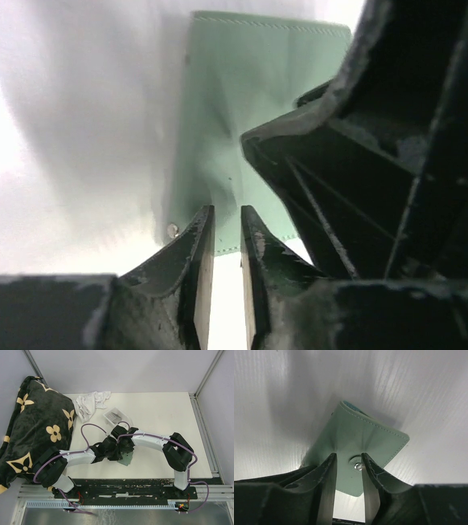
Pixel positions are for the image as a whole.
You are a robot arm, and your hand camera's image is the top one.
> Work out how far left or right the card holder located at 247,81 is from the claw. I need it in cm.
0.9 right
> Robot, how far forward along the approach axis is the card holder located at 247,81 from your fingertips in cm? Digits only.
4.1
